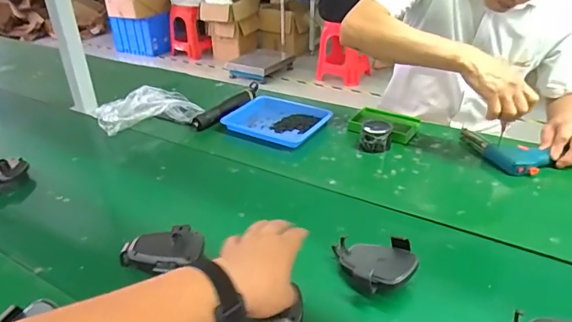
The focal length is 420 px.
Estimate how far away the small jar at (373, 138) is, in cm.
87.1
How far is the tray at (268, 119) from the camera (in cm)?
101.6
